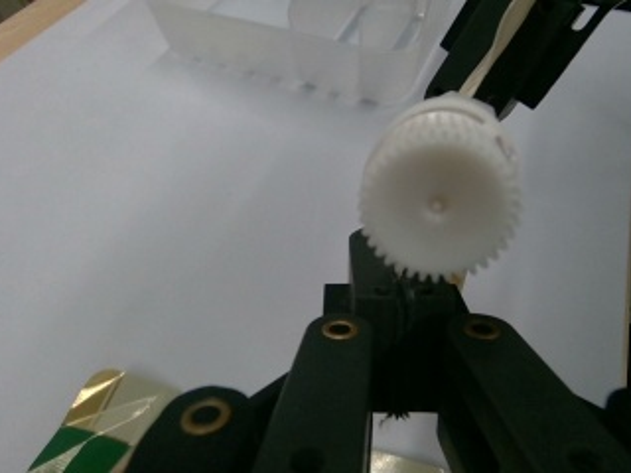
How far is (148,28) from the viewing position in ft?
1.283

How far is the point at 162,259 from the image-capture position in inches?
9.94

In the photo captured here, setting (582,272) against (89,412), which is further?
(582,272)

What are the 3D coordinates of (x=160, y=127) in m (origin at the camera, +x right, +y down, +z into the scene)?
(-0.112, -0.080, 0.316)

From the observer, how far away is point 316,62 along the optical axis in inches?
11.91

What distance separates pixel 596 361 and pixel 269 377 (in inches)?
6.28

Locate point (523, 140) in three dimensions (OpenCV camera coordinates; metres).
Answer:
(0.142, -0.065, 0.282)

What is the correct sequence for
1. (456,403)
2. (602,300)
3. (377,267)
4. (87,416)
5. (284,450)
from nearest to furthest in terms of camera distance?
(284,450) < (456,403) < (377,267) < (87,416) < (602,300)

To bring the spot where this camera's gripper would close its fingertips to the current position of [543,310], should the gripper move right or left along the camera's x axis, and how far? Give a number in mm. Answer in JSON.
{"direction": "right", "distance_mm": 102}

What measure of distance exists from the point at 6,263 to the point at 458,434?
279mm

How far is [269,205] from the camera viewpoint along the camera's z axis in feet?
0.879

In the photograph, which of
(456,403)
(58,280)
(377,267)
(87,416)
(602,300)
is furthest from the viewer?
(58,280)

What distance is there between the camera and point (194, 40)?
340 millimetres

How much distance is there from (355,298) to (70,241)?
0.239 metres

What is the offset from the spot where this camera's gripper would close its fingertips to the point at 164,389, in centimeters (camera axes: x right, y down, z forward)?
(-8.9, 6.7, 9.6)

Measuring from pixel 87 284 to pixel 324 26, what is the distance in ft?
0.897

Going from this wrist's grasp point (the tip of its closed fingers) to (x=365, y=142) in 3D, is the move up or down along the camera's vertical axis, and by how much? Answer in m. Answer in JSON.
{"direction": "up", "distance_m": 0.071}

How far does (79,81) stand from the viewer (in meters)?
0.354

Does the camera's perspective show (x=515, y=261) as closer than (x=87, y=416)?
No

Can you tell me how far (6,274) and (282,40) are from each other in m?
0.226

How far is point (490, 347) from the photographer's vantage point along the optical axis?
69 mm

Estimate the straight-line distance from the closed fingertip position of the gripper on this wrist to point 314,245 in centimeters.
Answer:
13.9

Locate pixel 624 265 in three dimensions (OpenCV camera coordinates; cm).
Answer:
(17.1, 1.6, 22.6)

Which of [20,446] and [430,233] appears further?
[20,446]

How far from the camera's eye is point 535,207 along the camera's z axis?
0.825 feet

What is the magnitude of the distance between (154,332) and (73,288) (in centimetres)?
5.8

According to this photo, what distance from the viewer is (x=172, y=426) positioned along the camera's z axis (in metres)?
0.059
